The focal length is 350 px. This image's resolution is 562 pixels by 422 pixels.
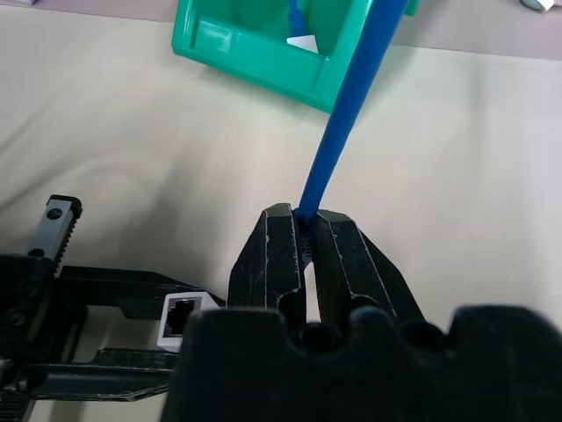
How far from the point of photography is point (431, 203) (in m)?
0.191

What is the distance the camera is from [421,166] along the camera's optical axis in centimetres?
20.4

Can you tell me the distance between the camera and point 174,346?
130 millimetres

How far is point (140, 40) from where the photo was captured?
0.290 meters

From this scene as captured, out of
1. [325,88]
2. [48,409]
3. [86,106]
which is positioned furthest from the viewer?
[86,106]

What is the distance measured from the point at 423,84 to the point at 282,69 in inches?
4.11

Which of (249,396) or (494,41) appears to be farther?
(494,41)

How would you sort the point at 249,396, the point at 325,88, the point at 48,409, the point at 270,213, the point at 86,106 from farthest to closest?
the point at 86,106 → the point at 325,88 → the point at 48,409 → the point at 270,213 → the point at 249,396

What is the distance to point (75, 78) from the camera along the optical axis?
26.9 cm

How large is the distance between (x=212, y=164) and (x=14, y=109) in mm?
167

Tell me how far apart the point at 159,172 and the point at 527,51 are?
0.896 feet

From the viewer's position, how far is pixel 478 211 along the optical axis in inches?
7.33

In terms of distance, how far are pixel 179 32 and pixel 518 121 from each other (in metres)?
0.221

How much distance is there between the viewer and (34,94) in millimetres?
262

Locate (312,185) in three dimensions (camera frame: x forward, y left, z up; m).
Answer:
(0.092, -0.010, 0.006)

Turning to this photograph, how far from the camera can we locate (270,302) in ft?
0.213

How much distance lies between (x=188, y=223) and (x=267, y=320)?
0.472 feet

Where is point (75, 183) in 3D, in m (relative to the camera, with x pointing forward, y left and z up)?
(0.215, 0.126, 0.017)

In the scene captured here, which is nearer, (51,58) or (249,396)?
(249,396)

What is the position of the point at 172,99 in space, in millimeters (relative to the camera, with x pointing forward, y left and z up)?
(248, 75, 79)

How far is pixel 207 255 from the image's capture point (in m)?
0.184

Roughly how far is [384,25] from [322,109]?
145mm

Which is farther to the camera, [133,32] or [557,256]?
[133,32]
